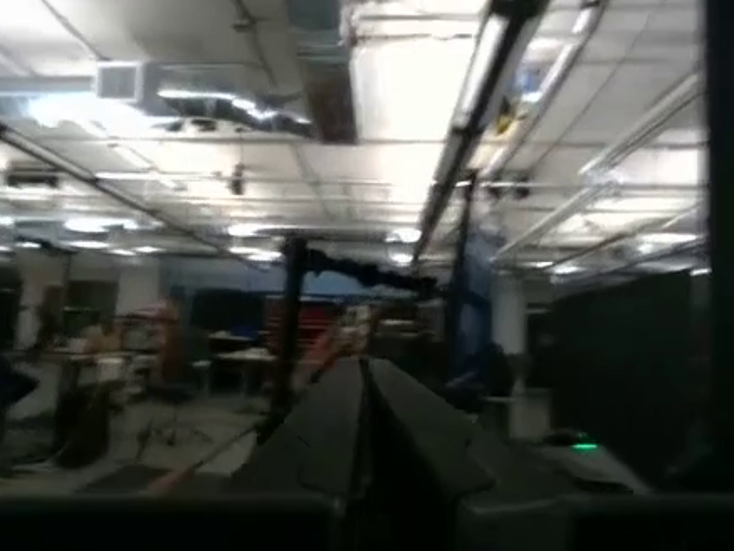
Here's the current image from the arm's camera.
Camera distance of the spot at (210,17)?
approximately 7.6 ft

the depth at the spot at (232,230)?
approximately 15.9 ft

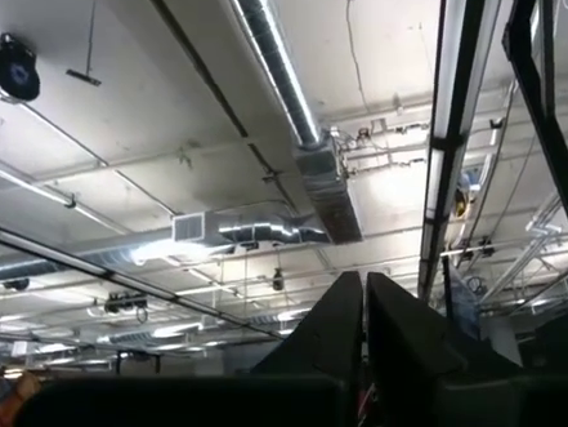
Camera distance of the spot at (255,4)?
approximately 4.1 ft

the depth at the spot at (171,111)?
approximately 6.8 ft

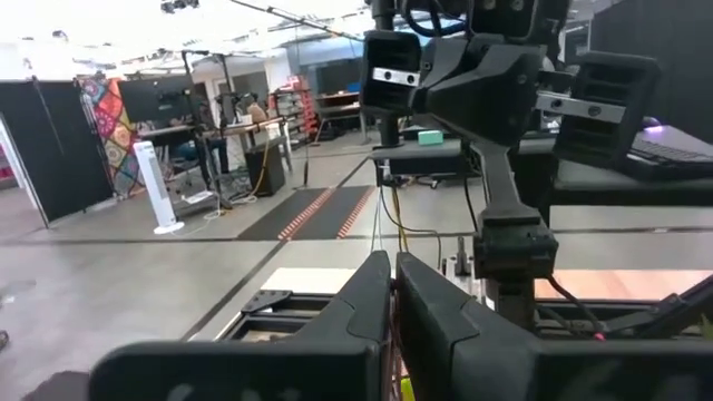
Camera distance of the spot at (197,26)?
approximately 14.5 ft

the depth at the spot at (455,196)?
approximately 11.0 ft

